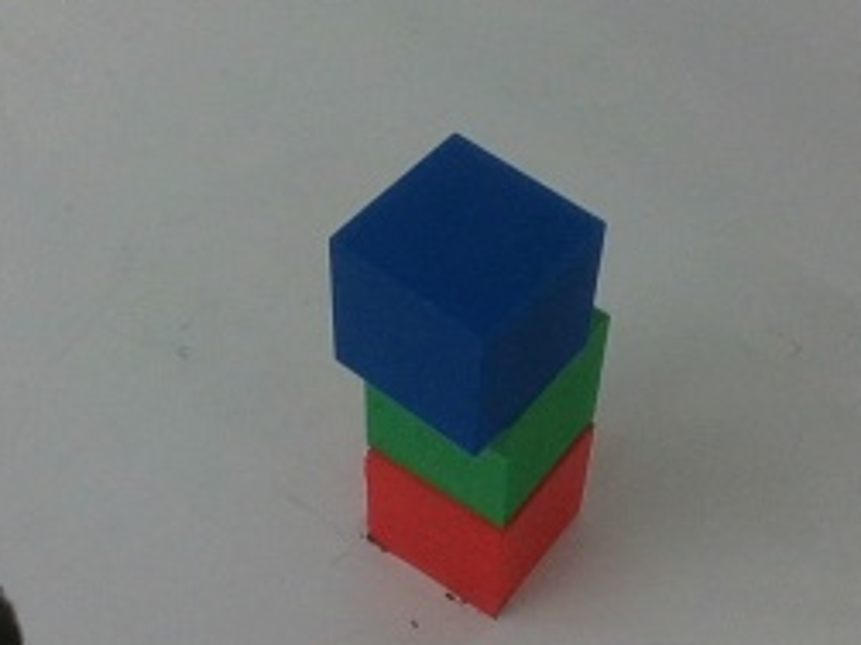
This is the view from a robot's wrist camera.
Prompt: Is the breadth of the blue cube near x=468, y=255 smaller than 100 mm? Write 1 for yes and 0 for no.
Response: 1

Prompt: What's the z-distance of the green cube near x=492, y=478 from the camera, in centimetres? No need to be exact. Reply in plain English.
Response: From the lens, the green cube near x=492, y=478 is about 42 cm away.

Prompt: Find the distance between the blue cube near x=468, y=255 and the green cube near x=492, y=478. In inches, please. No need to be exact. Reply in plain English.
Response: A string stretched from the blue cube near x=468, y=255 to the green cube near x=492, y=478 would measure 3 in.

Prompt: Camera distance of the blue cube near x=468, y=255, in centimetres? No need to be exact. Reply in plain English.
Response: The blue cube near x=468, y=255 appears at a camera distance of 37 cm.

